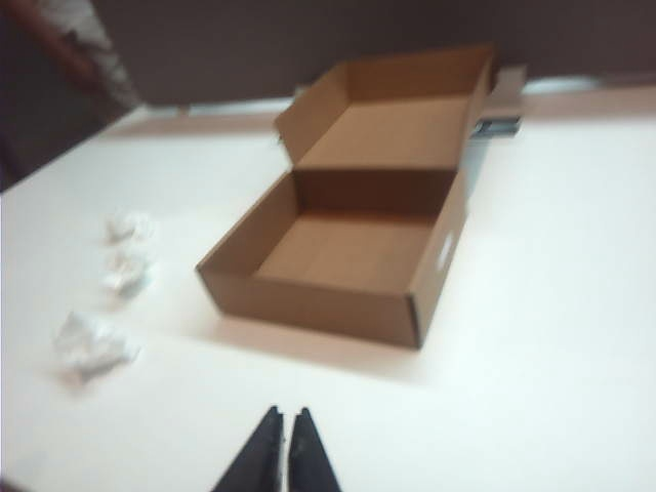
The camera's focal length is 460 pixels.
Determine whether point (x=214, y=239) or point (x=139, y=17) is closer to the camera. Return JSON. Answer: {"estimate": "point (x=214, y=239)"}
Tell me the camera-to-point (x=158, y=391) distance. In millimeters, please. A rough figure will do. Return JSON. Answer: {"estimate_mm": 398}
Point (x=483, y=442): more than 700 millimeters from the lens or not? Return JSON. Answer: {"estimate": false}
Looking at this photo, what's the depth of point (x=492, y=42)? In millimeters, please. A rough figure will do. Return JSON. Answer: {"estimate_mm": 651}
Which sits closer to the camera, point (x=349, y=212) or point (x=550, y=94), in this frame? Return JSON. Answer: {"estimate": "point (x=349, y=212)"}
